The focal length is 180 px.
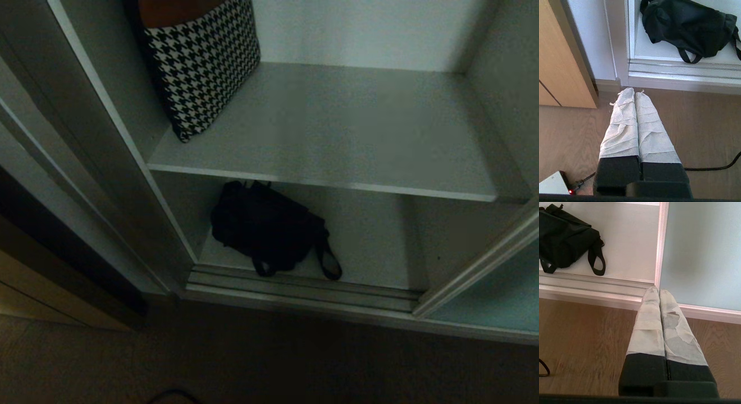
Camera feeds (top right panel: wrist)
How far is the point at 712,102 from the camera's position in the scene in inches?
31.75

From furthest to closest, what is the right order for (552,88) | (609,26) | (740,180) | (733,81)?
(733,81)
(740,180)
(552,88)
(609,26)

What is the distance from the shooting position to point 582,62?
1.711 ft

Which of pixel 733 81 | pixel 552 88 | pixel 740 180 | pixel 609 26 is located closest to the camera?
pixel 609 26

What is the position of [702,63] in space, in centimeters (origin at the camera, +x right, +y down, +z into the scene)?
(25.6, -15.5, 80.0)

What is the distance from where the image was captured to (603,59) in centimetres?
64.0

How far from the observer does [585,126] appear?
732mm

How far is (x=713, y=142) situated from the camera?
0.73 m

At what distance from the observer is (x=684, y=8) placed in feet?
2.54

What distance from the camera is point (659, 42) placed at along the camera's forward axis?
2.734ft

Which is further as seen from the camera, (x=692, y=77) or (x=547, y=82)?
(x=692, y=77)

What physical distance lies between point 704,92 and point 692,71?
0.370 ft

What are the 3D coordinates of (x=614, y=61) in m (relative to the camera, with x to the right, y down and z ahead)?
(-0.093, -0.143, 0.661)

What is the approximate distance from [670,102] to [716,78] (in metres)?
0.20

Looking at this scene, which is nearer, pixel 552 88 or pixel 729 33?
pixel 552 88

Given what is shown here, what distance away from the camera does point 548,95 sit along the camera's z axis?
0.65m

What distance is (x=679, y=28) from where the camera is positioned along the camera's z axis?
77.1cm

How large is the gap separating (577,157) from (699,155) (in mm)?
458

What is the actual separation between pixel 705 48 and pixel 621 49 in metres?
0.36

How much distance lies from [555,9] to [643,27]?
0.57m

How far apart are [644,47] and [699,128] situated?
41.4cm

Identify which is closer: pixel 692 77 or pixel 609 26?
pixel 609 26

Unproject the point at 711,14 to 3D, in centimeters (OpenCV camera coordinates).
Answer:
(28.8, -35.6, 79.1)
